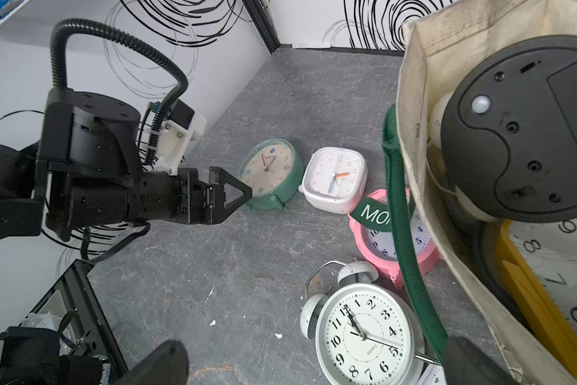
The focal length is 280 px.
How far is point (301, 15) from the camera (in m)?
0.71
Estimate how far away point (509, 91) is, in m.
0.19
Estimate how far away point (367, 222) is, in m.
0.35
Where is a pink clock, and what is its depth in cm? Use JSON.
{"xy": [376, 242], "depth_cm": 35.3}
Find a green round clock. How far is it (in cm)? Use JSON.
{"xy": [272, 165], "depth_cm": 49.2}
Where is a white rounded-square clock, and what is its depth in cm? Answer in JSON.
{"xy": [335, 176], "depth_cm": 42.2}
